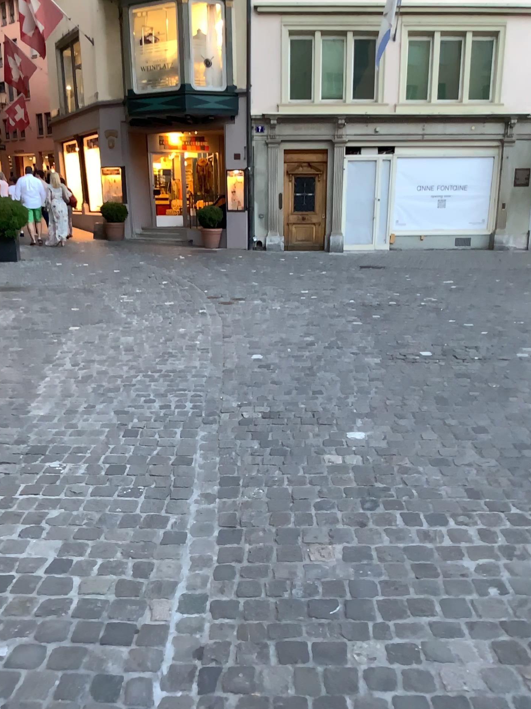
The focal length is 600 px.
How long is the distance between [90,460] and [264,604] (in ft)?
4.43

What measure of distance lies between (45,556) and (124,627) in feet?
1.66

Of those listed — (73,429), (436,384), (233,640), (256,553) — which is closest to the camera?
(233,640)

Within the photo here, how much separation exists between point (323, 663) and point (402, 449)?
1520 millimetres

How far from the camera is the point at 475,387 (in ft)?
13.1

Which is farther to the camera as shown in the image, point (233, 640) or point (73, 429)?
point (73, 429)

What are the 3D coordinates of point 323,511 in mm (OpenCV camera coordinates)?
(240, 649, 2477)

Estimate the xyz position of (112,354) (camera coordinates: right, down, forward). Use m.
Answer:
(-1.22, 0.00, 4.75)

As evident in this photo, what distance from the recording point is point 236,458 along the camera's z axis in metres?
3.01

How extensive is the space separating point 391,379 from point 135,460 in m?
2.00

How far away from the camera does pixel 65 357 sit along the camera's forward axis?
4.65 meters

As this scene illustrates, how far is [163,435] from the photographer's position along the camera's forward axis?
3.27 meters

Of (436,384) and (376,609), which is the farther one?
(436,384)

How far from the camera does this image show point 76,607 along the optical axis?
191cm

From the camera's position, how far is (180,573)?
82.3 inches

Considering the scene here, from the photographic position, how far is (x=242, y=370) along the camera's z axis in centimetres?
442

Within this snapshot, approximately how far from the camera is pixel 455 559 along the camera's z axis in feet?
6.95

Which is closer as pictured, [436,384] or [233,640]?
[233,640]

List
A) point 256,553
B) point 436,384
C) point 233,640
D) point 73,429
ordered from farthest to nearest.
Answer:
point 436,384 > point 73,429 > point 256,553 > point 233,640

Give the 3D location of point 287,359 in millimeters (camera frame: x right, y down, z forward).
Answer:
(170, 42, 4690)

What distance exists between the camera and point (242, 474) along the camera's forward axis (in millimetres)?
2826

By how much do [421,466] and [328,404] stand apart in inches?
37.9

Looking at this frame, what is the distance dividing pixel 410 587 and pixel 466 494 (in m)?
0.72
